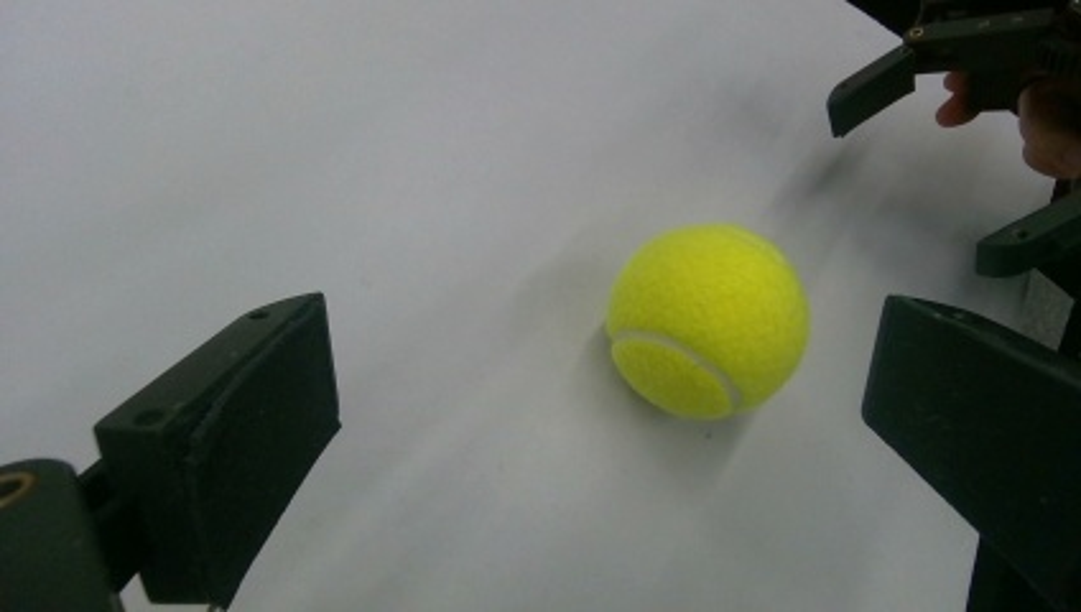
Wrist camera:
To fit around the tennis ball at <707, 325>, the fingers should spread 2.4 in.
